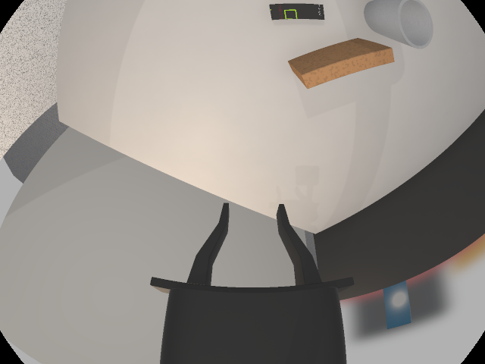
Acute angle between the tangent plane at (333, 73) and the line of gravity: 90°
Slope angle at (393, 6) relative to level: 89°
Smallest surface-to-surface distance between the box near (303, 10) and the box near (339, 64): 43 mm
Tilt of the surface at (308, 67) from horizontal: 90°
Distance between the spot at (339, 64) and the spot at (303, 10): 105 mm
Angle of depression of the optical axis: 41°
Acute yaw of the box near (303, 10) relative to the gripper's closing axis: 12°
